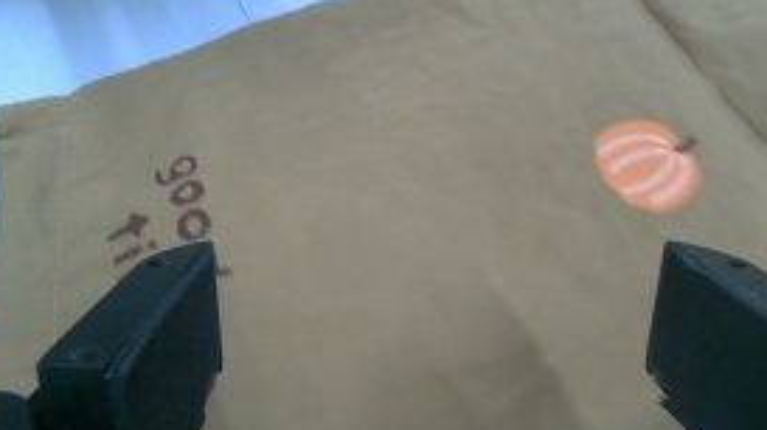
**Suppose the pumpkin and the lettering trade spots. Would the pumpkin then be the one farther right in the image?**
No

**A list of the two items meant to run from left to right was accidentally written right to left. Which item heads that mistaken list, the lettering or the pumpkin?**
The pumpkin

